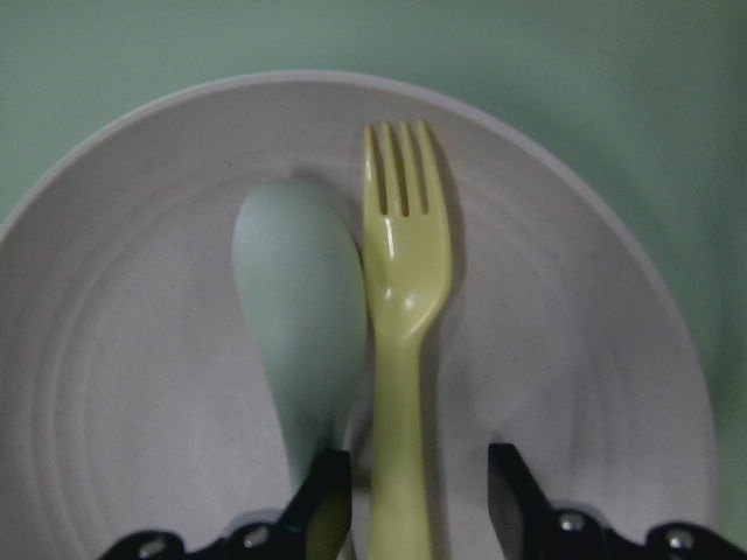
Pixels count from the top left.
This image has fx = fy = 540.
Looking at the picture, what's the actual width of the grey-green spoon located at (x=297, y=292)?
(A) 55 mm (B) 31 mm (C) 96 mm (D) 169 mm
Answer: B
How far off is the grey-green spoon located at (x=297, y=292) from the fork located at (x=403, y=270)?
(A) 17 mm (B) 29 mm
Answer: B
Sanity check: how long is the grey-green spoon located at (x=297, y=292) really?
(A) 43 mm (B) 74 mm (C) 25 mm (D) 14 mm
Answer: B
Give the depth of the grey-green spoon located at (x=297, y=292) relative to the camera.
(A) 254 mm (B) 143 mm (C) 80 mm (D) 45 mm
Answer: B
